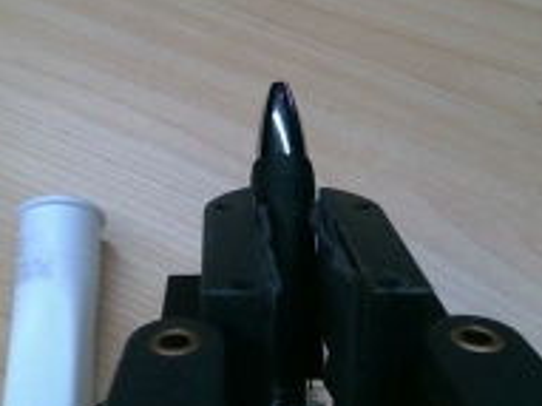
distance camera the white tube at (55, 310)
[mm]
163
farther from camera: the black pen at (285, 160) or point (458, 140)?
point (458, 140)
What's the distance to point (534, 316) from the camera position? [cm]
18.6
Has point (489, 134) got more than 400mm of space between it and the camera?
no
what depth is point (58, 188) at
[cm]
20.7
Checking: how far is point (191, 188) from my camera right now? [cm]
20.7
